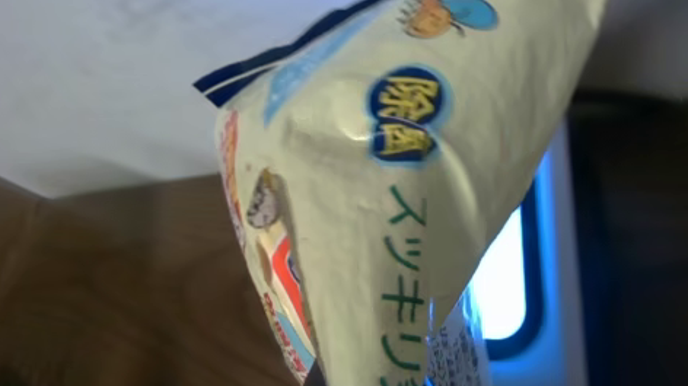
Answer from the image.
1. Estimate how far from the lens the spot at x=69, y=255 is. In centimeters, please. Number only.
57.8
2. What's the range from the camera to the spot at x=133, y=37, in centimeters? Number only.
28.3
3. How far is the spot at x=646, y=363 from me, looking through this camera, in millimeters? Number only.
162
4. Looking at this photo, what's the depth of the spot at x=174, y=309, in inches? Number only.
14.7
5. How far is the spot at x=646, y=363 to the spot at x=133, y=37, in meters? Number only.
0.302
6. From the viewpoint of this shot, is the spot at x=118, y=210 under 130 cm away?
Yes.
